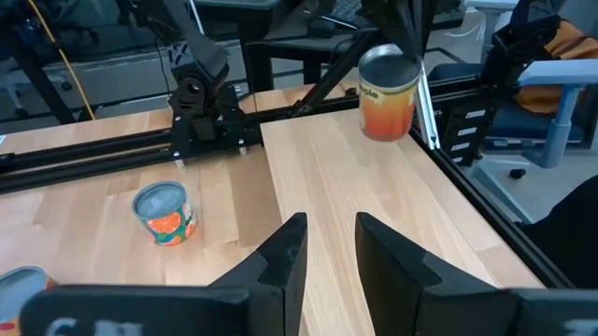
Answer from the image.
**From this vantage point, how far off is the spot at pixel [298, 209]?
Options: 137.8cm | 71.9cm | 19.6cm | 37.5cm**
37.5cm

**What is the range offset of the spot at pixel [106, 185] behind the spot at pixel [454, 259]?
Options: 15.2cm | 31.3cm**
15.2cm

**So is the spot at pixel [3, 82] further from the camera than 130cm, would you say?
Options: Yes | No**
Yes

**the depth at the spot at pixel [379, 26]?
Options: 32.4cm | 17.5cm**
32.4cm

**What distance separates the spot at pixel [312, 308] from the camera?
Options: 56.7cm | 220.6cm | 28.8cm | 111.8cm**
28.8cm

**Tell me how far into the scene the spot at pixel [325, 261] sits, measured from the camera.
Options: 32.4cm | 17.6cm**
32.4cm

